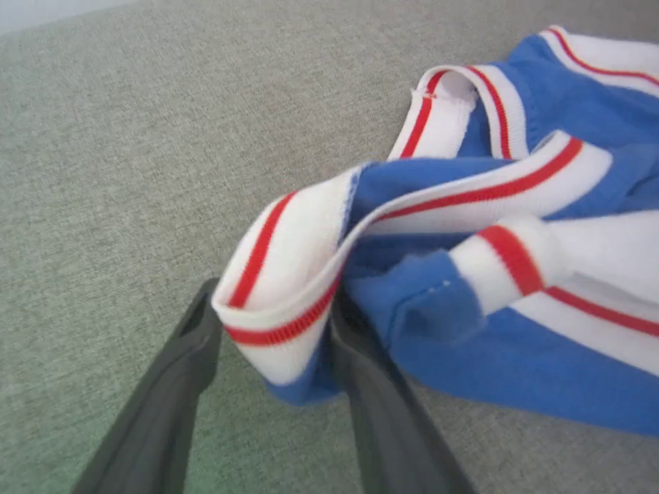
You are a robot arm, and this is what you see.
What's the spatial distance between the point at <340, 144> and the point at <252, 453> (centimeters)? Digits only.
12.2
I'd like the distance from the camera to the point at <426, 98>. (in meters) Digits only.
0.162
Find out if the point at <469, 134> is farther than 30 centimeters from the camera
no
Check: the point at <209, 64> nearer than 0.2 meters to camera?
yes
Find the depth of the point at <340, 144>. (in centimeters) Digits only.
15.2
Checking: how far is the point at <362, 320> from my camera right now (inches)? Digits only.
3.5
